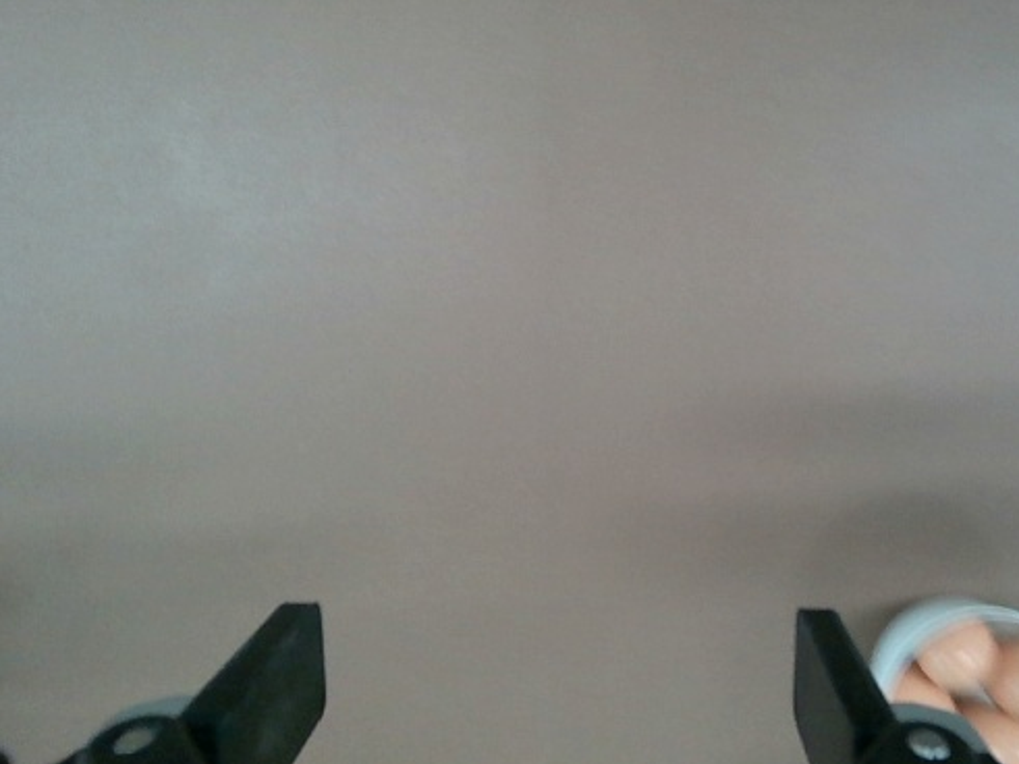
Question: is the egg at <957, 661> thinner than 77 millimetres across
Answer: yes

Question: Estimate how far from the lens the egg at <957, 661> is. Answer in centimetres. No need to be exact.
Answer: roughly 43 centimetres

